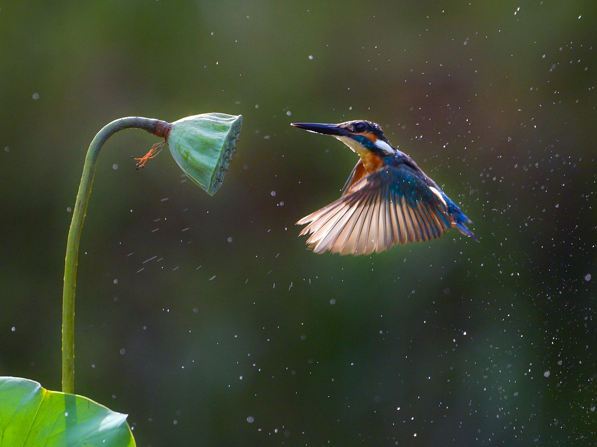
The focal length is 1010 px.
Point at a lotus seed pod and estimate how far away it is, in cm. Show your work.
Position in the image: (205, 146)
Edge pixels: (199, 185), (211, 112)
Size in pixels = √((211 - 199)² + (185 - 112)²) = 74 px
True size ≈ 4.0 cm
Depth = focal length · true size / size in pixels = 1010 · 4.0 / 74 = 54.6 cm
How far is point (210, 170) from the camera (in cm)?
53.8
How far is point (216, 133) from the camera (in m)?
0.543
